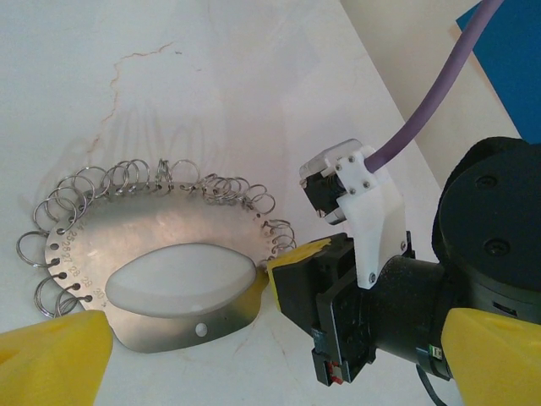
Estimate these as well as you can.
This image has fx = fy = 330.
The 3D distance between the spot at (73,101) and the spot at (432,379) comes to 43 cm.
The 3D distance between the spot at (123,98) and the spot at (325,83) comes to 29 cm.
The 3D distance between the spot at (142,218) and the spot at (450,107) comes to 57 cm.
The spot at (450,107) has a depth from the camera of 59 cm.
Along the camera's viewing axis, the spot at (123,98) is 26 cm out.
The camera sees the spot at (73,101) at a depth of 24 cm.
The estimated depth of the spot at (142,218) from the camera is 23 cm.
